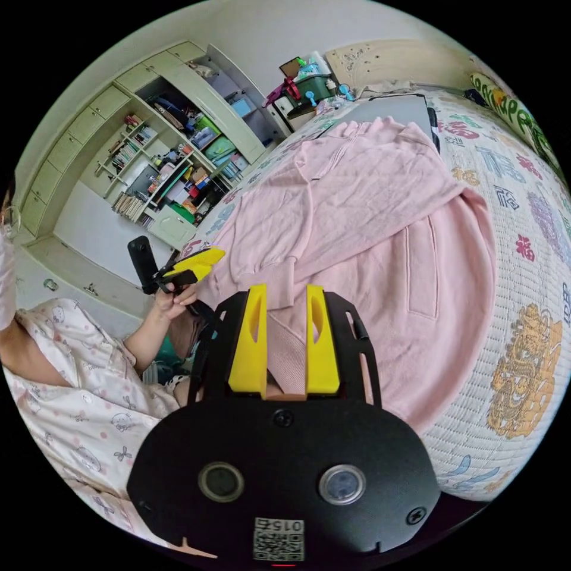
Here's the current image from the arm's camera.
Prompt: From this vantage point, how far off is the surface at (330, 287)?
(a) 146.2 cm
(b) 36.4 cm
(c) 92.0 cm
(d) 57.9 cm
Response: b

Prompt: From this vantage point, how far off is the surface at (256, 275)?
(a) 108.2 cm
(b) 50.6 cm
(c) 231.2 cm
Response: b

